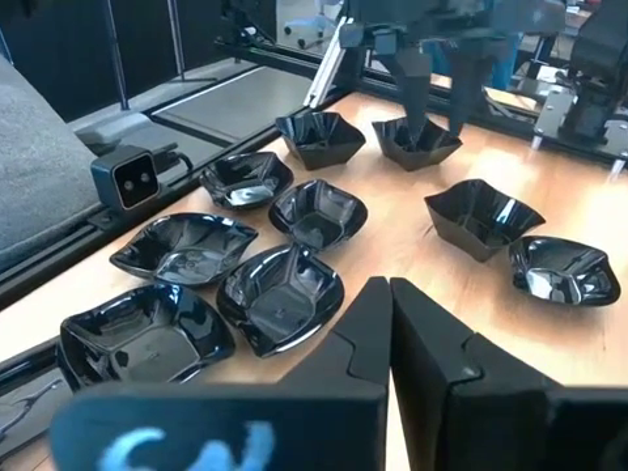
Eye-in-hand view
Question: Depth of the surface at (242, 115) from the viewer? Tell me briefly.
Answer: Looking through the camera, the surface at (242, 115) is about 242.2 cm away.

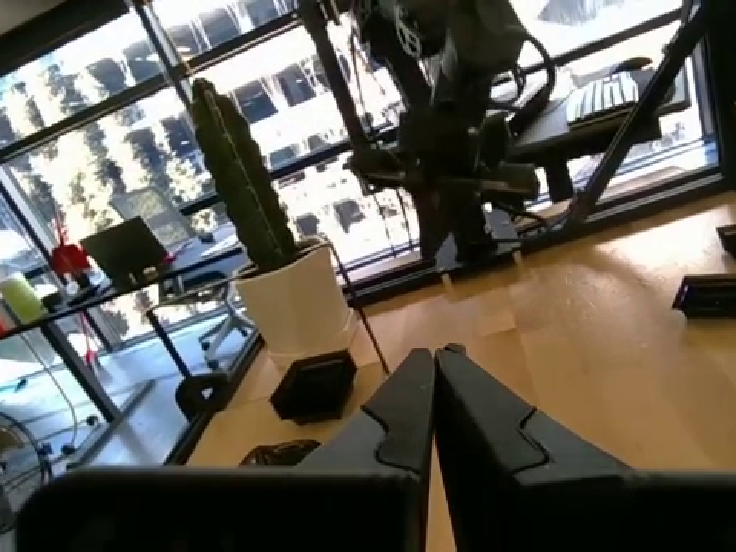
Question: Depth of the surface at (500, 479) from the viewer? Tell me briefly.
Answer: Looking through the camera, the surface at (500, 479) is about 5.9 cm away.

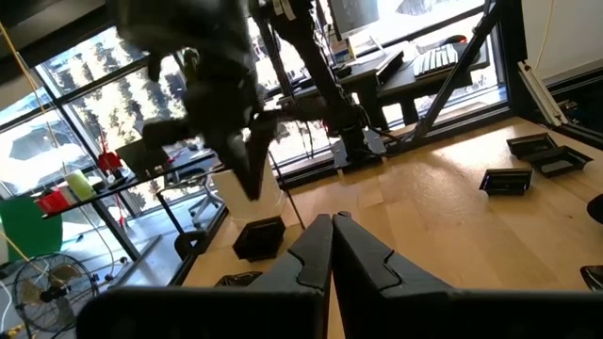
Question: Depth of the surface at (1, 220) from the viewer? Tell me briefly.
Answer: Looking through the camera, the surface at (1, 220) is about 254.9 cm away.

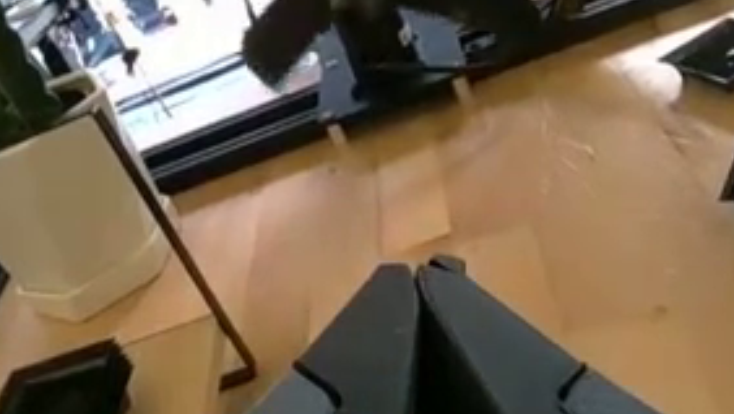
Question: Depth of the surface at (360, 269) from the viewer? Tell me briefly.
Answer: Looking through the camera, the surface at (360, 269) is about 52.6 cm away.

